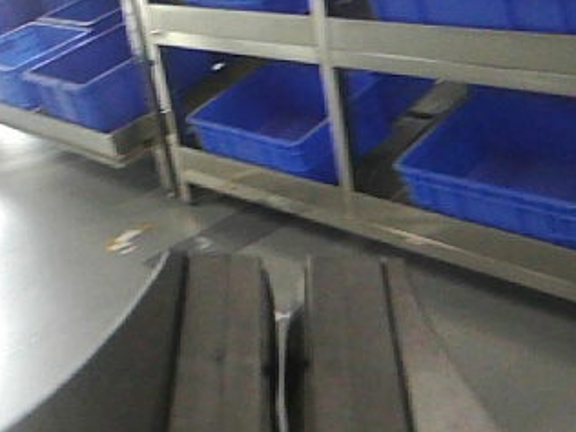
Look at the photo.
What's the camera depth reading for the surface at 230,281? (Unit: feet) Tell me briefly.

Close to 0.3 ft.

Which of the surface at 303,396 or the surface at 28,236 is the shorter distance from the camera? Tell me briefly.

The surface at 303,396, it seems.

How much further away from here is the surface at 72,175 than the surface at 451,194? (Unit: feet) Tell me briefly.

About 3.4 ft further away.

I want to know how far the surface at 420,15 is from the camera. (Unit: feet) Tell me briefly.

5.3 ft.

How far off is the surface at 90,385 from whoever took this picture? (Unit: feet) Answer in a sentence.

It's roughly 0.3 ft from the lens.

Distance from the surface at 72,175 to the surface at 90,385? (Unit: feet) Tell me briefly.

Roughly 9.1 ft.

